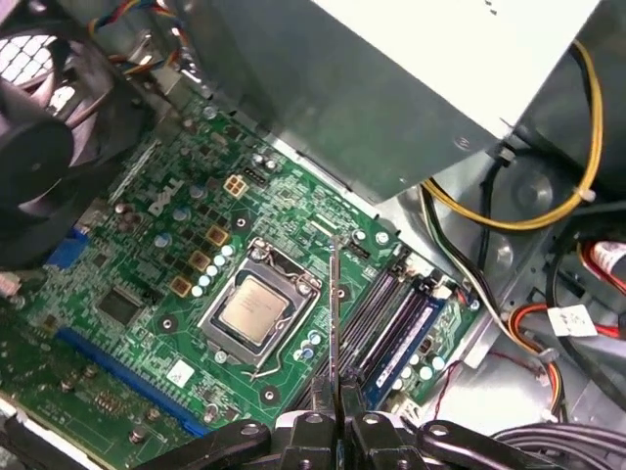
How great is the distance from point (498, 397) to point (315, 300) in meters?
0.146

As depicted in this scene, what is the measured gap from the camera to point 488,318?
0.256 meters

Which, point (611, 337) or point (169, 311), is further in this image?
point (169, 311)

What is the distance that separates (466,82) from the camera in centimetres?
10.3

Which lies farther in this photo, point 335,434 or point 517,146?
point 517,146

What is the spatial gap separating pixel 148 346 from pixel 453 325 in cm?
18.9

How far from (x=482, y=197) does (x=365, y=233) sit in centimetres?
8.8

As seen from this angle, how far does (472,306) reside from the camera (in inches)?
9.65

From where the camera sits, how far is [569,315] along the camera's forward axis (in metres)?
0.176

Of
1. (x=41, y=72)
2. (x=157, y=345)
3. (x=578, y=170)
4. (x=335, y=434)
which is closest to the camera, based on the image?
(x=335, y=434)

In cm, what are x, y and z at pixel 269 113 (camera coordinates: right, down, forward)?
(-2.4, -7.1, 21.8)

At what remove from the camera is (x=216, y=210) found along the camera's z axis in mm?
238

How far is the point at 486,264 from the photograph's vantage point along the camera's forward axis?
26.1cm

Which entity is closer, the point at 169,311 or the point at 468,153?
the point at 468,153

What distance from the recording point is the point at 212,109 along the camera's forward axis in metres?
0.240

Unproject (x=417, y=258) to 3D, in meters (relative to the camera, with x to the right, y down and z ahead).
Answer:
(0.065, 0.011, 0.238)

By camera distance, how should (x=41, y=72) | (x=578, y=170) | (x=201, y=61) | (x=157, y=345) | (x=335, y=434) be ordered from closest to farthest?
(x=335, y=434), (x=41, y=72), (x=201, y=61), (x=157, y=345), (x=578, y=170)

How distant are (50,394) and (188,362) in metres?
0.075

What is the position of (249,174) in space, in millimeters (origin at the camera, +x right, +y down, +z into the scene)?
(-37, -39, 232)

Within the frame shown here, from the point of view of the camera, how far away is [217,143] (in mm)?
239

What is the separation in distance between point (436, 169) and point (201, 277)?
0.484ft

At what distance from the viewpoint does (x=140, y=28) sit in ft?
0.626

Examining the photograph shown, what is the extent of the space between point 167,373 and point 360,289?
128 mm
